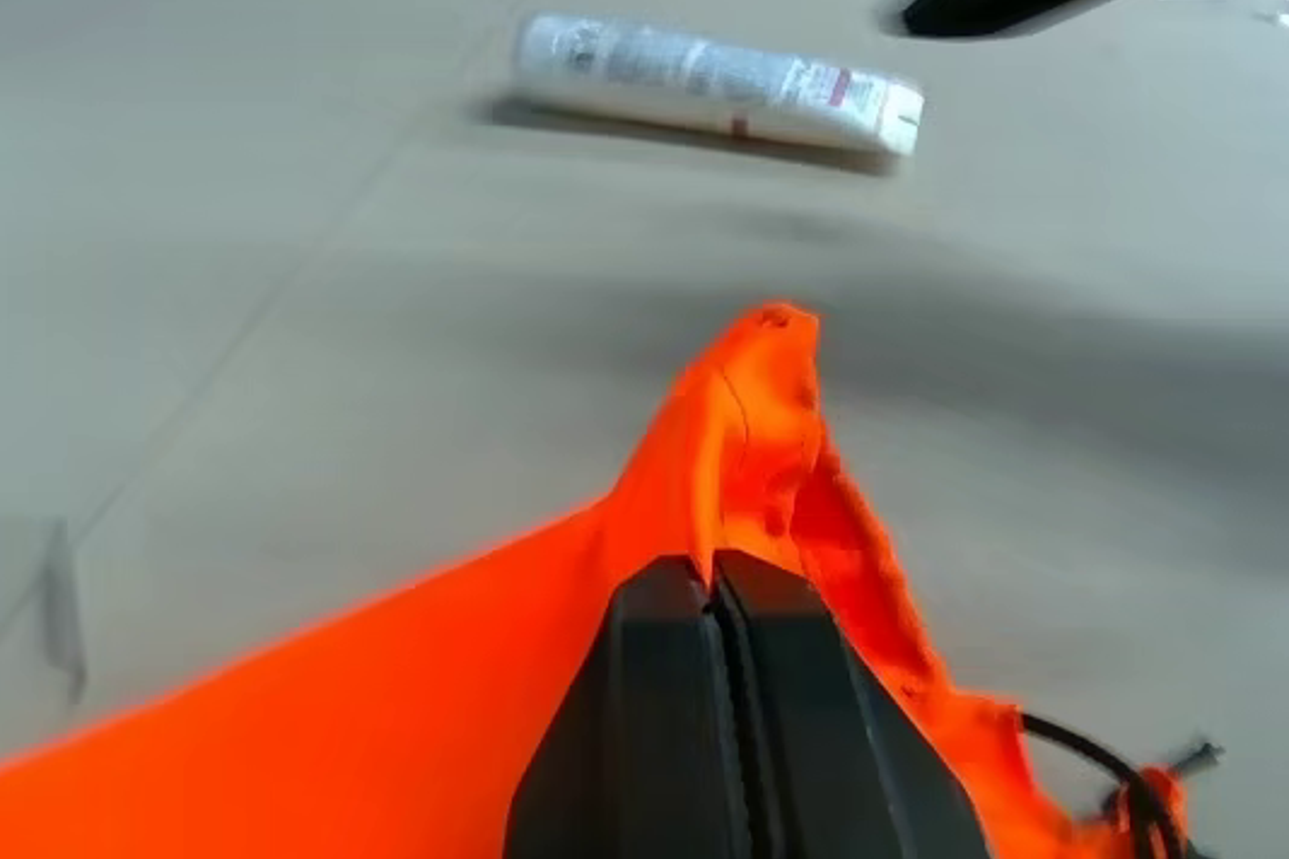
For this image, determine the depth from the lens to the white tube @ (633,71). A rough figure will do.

351 mm

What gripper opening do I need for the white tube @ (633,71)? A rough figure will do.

33 mm

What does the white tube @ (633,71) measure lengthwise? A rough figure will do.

153 mm

